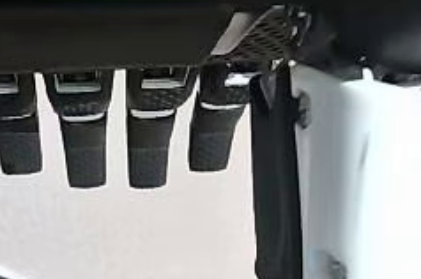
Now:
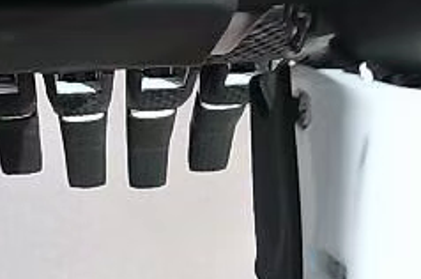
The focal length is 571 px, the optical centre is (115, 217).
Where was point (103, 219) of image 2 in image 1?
[129, 194]
